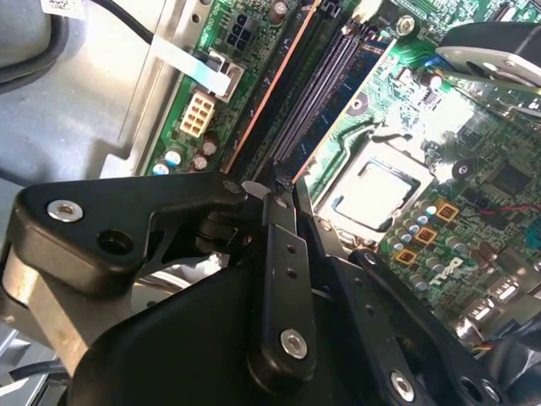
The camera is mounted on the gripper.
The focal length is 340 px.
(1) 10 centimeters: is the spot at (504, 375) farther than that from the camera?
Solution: Yes.
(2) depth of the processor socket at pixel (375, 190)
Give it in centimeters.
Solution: Approximately 18.6 centimeters.
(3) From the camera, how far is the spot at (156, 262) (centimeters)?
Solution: Approximately 9.6 centimeters.
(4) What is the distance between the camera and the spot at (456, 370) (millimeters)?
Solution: Approximately 77 millimeters.
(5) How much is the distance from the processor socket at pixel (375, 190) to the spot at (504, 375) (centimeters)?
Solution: Approximately 12.3 centimeters.
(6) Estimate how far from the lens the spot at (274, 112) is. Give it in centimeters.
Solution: Approximately 16.2 centimeters.
